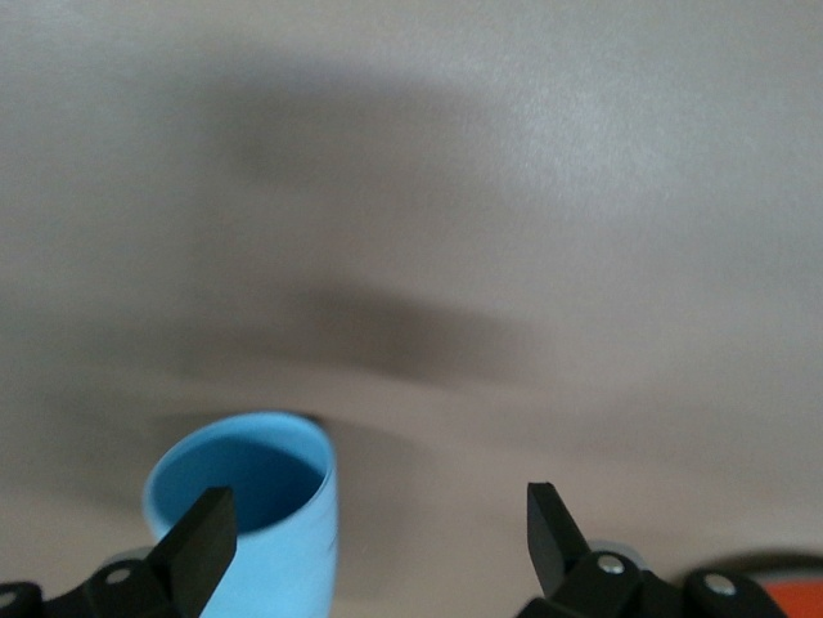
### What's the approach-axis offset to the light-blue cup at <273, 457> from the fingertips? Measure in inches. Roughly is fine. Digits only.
3

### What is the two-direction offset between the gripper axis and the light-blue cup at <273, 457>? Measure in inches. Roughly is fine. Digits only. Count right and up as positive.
[-2, -1]

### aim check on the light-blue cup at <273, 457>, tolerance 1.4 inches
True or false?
false

